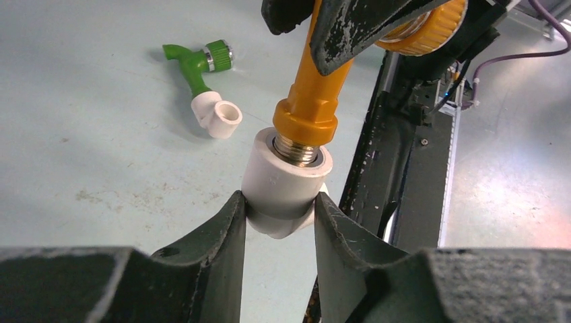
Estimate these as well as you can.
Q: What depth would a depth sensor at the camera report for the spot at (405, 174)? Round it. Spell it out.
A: Fifteen inches
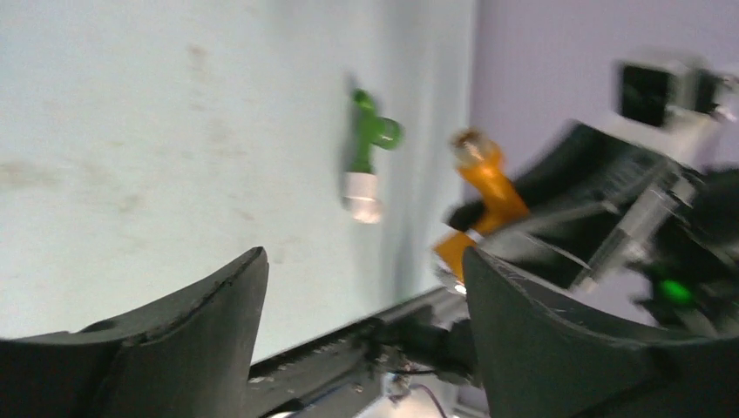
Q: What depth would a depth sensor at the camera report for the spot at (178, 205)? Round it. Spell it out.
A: Eleven inches
